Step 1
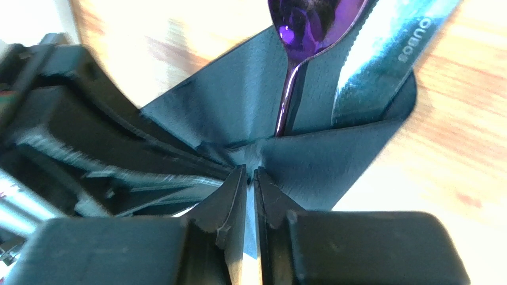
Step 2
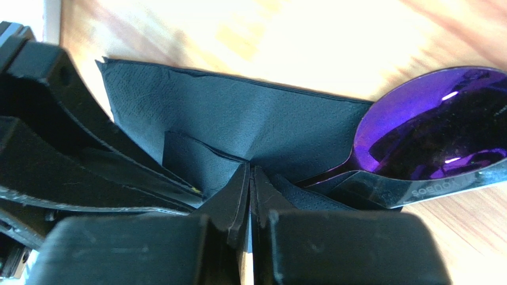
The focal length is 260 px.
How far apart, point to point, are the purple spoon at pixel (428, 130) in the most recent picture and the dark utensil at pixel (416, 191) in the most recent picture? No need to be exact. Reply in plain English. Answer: 3 centimetres
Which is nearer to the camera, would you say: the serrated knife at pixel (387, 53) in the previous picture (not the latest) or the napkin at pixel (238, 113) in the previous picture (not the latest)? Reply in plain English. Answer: The serrated knife is the nearer one.
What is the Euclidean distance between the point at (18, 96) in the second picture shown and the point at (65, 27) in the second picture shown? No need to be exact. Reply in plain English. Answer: Roughly 13 centimetres in a straight line.
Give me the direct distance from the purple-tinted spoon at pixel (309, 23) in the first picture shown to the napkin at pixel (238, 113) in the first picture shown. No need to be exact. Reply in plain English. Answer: Best guess: 7 centimetres.
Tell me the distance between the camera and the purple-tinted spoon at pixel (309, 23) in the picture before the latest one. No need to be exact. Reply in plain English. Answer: That's 10 centimetres.
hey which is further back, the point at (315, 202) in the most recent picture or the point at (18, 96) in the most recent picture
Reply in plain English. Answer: Farther: the point at (315, 202) in the most recent picture
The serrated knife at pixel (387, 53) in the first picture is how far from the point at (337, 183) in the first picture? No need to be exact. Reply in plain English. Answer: It's about 7 centimetres.
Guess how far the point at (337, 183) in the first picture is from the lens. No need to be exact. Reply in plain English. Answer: Its depth is about 13 centimetres.
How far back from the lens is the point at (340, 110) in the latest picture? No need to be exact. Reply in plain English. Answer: I'd estimate 11 centimetres.
